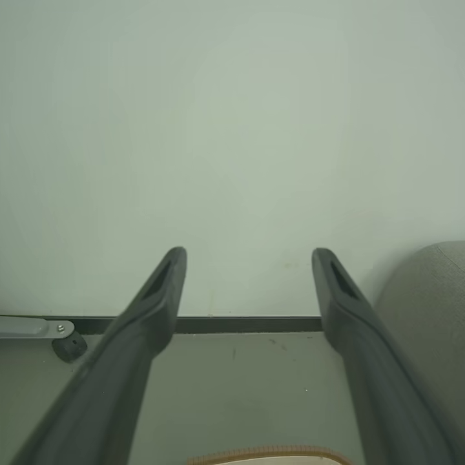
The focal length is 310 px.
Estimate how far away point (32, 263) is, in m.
0.58
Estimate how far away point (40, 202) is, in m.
0.53
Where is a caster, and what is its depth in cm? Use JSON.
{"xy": [69, 346], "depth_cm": 61.8}
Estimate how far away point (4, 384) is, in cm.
56.4
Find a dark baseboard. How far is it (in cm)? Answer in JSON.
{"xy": [192, 325], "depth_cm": 74.0}
